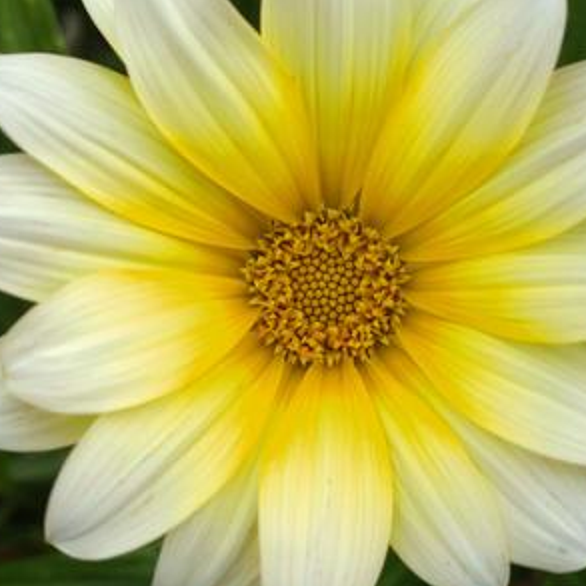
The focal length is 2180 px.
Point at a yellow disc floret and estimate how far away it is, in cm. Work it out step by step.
Pixel: (325, 289)
Opposite edges: (243, 275), (403, 301)
Size in pixels = √((403 - 243)² + (301 - 275)²) = 162 px
Physical size ≈ 1.7 cm
Distance = focal length × physical size / size in pixels = 2180 × 1.7 / 162 = 22.9 cm
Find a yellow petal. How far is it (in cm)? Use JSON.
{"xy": [337, 15], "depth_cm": 20.6}
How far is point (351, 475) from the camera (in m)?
0.213
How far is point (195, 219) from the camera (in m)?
0.223
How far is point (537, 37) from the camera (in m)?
0.201
